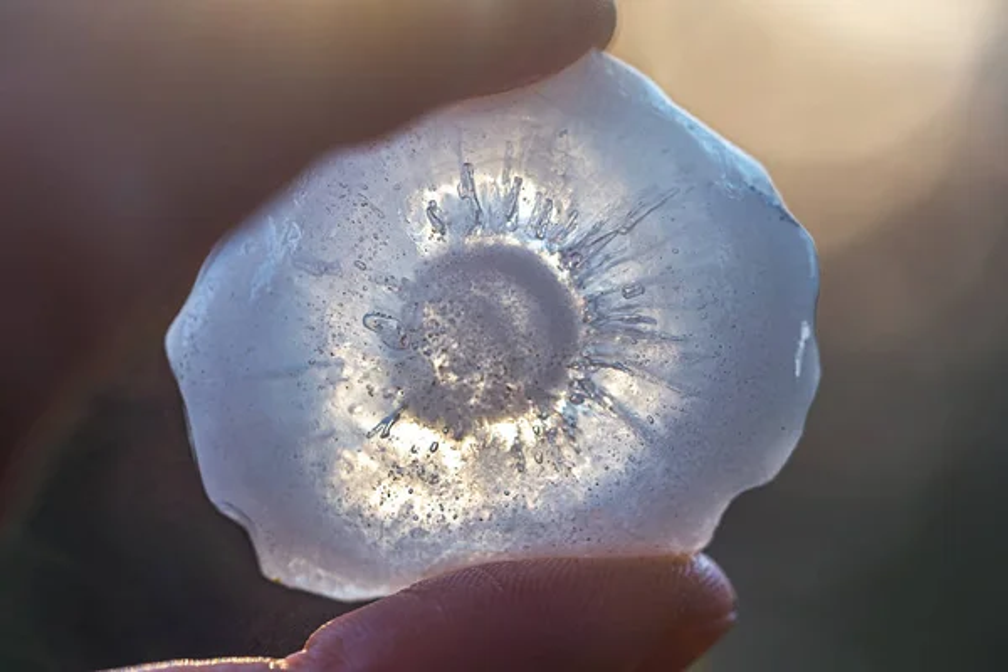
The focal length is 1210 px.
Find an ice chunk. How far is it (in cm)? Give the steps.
Location: (501, 341)
Opposite edges: (194, 432), (813, 251)
Apparent size = √((813 - 194)² + (432 - 251)²) = 645 px
Real size ≈ 4.6 cm
Distance = focal length · real size / apparent size = 1210 · 4.6 / 645 = 8.6 cm
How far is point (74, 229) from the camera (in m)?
0.096
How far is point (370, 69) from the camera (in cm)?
8.6
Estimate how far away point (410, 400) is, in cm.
8.7
